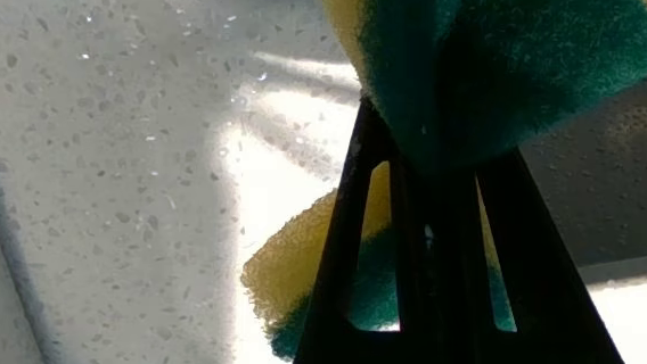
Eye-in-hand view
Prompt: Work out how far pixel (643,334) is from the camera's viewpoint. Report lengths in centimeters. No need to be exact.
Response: 30

